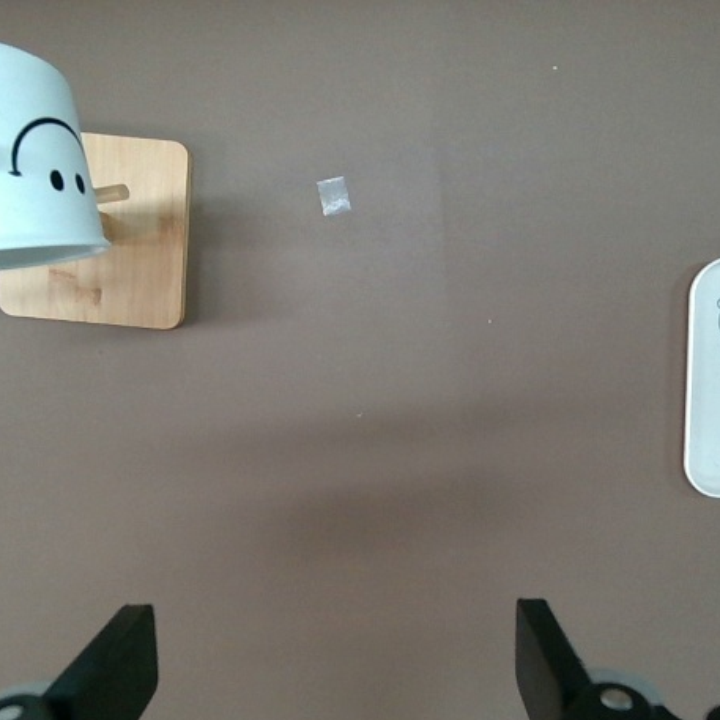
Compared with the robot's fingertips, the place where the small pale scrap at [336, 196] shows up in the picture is higher.
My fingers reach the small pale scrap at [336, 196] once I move 0.03 meters to the left, 0.19 meters up and 0.39 meters forward.
